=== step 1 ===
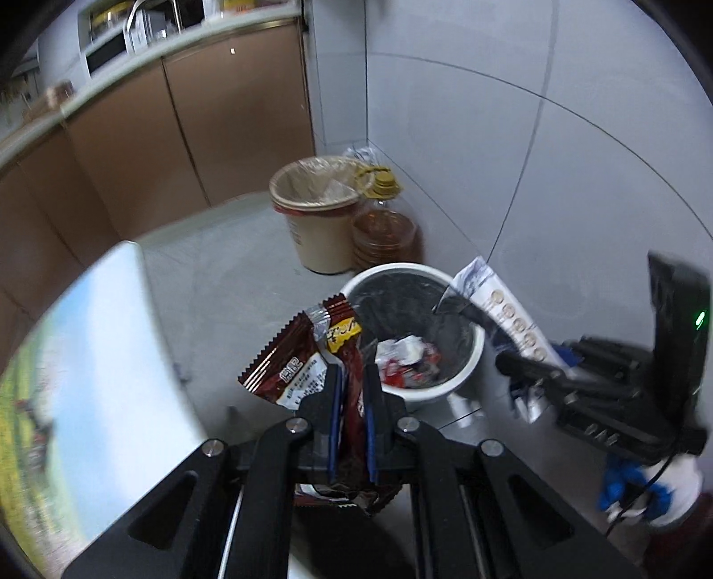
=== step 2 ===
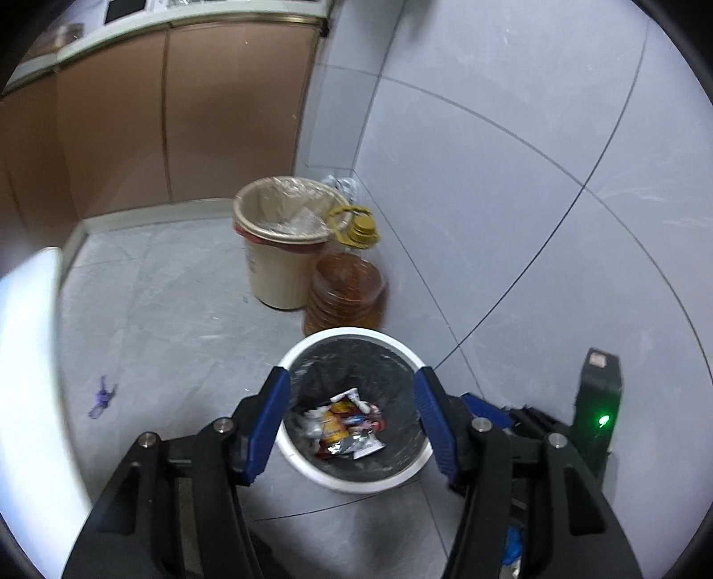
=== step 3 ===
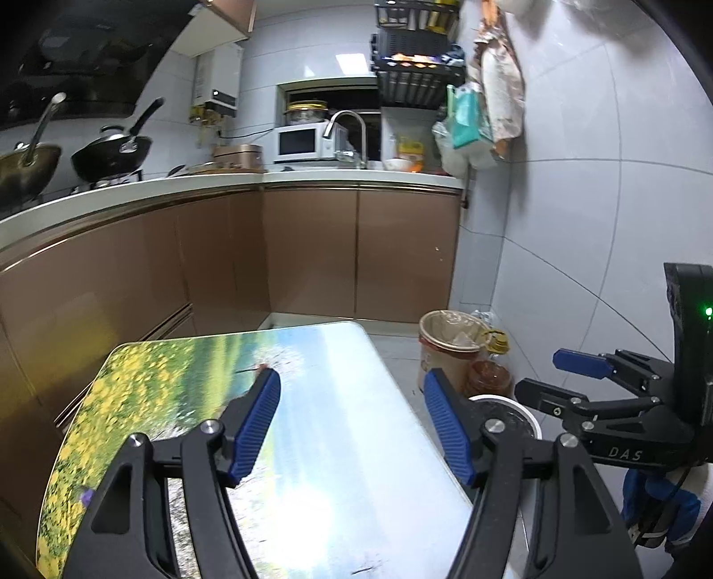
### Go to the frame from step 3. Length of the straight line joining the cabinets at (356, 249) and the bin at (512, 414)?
approx. 91.7cm

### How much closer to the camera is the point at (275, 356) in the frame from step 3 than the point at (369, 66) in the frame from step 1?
7.4cm

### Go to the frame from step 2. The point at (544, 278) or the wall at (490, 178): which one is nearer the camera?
the point at (544, 278)

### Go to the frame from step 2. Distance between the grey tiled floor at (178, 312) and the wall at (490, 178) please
approx. 76.8cm

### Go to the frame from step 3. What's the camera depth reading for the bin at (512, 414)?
approx. 59.3cm

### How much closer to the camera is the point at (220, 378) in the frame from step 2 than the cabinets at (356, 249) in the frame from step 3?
65.1cm

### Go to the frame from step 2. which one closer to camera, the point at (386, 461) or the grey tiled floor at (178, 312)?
the point at (386, 461)

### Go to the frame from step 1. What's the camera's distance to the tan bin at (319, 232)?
approx. 66.6cm

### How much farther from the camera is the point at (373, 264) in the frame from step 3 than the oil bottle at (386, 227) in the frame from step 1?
62.8cm

